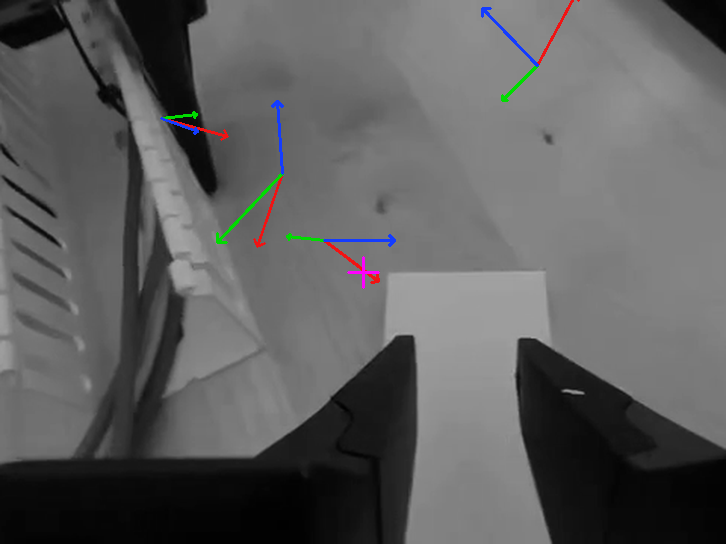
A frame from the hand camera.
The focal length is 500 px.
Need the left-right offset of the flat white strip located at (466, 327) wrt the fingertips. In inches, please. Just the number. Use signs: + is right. 0.3
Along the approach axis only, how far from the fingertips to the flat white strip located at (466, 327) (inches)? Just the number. 2.0
